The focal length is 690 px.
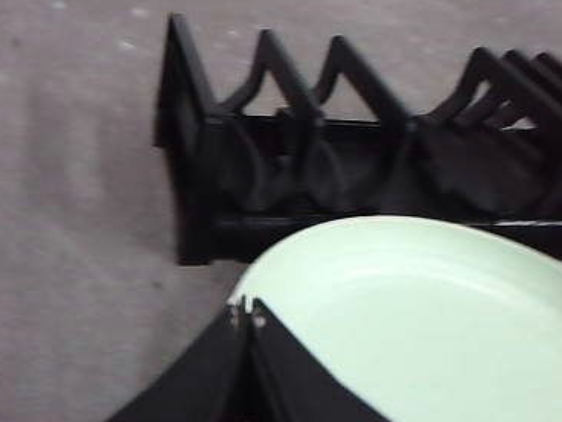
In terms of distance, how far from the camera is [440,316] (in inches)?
12.83

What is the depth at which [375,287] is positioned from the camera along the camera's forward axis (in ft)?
1.064

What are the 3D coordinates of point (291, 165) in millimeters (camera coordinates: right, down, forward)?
(5, -22, 332)

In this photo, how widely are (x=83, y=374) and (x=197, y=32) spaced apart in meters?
0.359

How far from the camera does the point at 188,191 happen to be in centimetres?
31.0

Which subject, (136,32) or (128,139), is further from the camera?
(136,32)

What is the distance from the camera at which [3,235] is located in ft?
1.012

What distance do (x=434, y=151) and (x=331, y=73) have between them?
8.5cm

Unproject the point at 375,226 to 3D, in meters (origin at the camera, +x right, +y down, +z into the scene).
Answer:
(0.046, 0.007, 0.337)

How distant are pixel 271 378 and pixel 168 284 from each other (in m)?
0.216

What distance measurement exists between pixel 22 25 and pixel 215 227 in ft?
0.911

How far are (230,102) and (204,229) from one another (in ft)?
0.365

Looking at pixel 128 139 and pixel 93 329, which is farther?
pixel 128 139

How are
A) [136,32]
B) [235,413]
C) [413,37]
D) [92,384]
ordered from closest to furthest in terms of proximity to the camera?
[235,413]
[92,384]
[136,32]
[413,37]

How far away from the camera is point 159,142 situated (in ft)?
1.307

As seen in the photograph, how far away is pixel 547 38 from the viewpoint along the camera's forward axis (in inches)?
27.87

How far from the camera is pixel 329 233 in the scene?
1.058ft

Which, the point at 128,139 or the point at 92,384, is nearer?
the point at 92,384

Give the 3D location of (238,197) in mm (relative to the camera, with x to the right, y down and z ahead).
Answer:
(-21, -7, 339)

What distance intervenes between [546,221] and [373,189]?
0.105 metres

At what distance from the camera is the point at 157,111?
1.299 feet

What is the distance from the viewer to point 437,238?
347mm

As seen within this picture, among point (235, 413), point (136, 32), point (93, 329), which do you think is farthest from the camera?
point (136, 32)
